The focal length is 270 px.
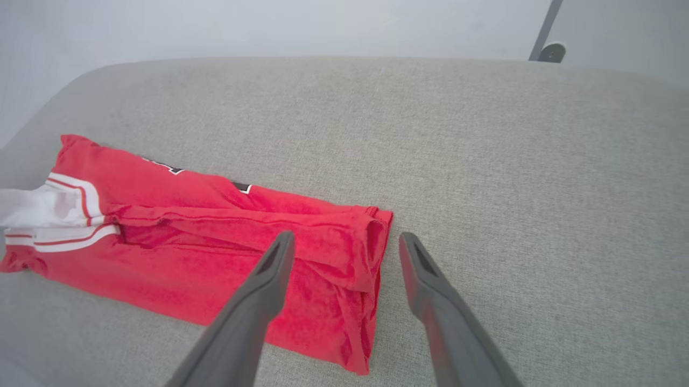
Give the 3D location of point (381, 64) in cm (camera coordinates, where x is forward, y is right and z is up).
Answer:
(36.3, 5.2, 17.6)

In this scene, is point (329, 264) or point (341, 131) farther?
point (341, 131)

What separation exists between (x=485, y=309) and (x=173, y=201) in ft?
0.932

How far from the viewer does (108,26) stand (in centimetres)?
65.8

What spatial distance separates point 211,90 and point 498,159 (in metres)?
0.382

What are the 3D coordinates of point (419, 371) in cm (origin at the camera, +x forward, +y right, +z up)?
(17.8, 5.1, -12.1)

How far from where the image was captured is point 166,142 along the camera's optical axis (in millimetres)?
331

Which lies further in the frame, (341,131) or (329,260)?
(341,131)

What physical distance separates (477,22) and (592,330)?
49.0cm

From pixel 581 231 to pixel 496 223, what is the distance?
0.212ft

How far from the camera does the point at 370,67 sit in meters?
0.360

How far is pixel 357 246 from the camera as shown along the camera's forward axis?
182mm

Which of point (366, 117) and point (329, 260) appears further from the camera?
point (366, 117)

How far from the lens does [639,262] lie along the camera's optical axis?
190mm

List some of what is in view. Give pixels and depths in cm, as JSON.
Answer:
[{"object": "garment", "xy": [226, 236], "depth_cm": 22.8}]

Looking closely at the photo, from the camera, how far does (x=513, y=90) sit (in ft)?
0.987

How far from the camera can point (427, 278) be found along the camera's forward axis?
8.4cm

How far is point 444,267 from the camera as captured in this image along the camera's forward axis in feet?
0.675
